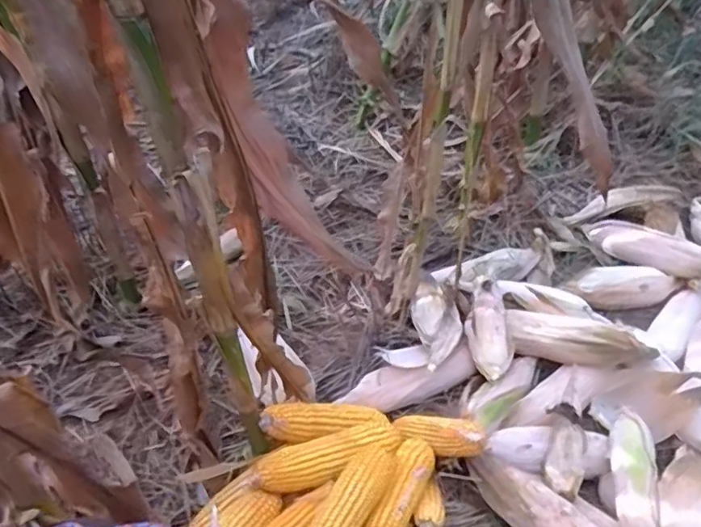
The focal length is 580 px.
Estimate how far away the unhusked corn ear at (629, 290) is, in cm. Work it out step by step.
Edge pixels: (562, 287), (683, 281)
Real size: about 21.9 cm
Apparent size = sqrt((683 - 562)^2 + (287 - 281)^2) = 121 px
Distance from the camera = focal length * real size / apparent size = 580 * 21.9 / 121 = 105.0 cm
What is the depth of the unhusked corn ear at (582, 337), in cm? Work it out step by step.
Edge pixels: (509, 333), (659, 352)
Real size: about 24.2 cm
Apparent size = sqrt((659 - 509)^2 + (352 - 333)^2) = 151 px
Distance from the camera = focal length * real size / apparent size = 580 * 24.2 / 151 = 93.0 cm
